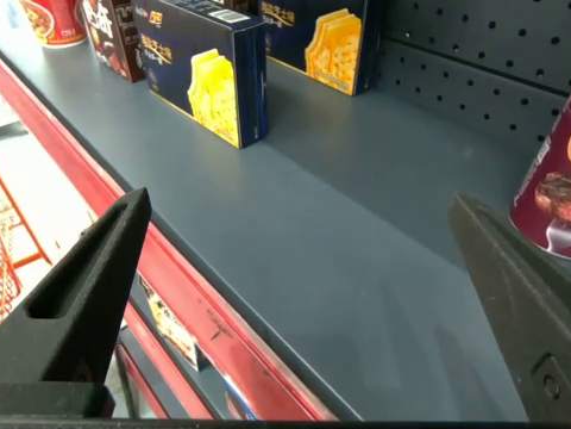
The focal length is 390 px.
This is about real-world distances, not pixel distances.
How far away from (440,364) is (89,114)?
1.313 ft

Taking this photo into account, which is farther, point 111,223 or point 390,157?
point 390,157

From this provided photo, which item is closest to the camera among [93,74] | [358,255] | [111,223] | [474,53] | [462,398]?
[111,223]

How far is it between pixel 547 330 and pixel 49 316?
10.2cm

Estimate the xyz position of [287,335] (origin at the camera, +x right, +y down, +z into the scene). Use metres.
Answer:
(0.001, 0.074, 0.240)

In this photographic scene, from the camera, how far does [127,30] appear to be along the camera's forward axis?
42.8cm

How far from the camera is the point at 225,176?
0.34 metres

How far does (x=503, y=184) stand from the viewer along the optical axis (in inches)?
13.08

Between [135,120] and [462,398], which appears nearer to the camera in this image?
[462,398]

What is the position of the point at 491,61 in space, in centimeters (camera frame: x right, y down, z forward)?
(18.3, -13.6, 35.0)

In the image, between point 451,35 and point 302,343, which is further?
point 451,35

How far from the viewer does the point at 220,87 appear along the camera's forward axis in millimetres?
341

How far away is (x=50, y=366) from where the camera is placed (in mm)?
66

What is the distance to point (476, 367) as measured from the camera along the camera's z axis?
0.23m

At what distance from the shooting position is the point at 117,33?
427 mm

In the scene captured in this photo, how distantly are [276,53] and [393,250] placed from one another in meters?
0.31

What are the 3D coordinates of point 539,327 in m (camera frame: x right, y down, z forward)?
(0.053, 0.023, 0.082)

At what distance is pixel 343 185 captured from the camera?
33.1 centimetres

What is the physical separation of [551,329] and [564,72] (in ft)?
1.06

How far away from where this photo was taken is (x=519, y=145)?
1.193 feet

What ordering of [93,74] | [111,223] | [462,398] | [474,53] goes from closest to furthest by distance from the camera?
[111,223]
[462,398]
[474,53]
[93,74]

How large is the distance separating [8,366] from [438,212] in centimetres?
29.5

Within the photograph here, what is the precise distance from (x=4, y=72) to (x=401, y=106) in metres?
0.50
